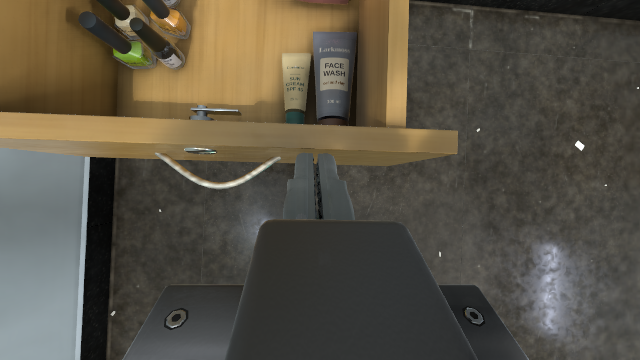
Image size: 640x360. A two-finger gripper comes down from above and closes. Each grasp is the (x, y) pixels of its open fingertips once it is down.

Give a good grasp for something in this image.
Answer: [[144, 56], [170, 31]]

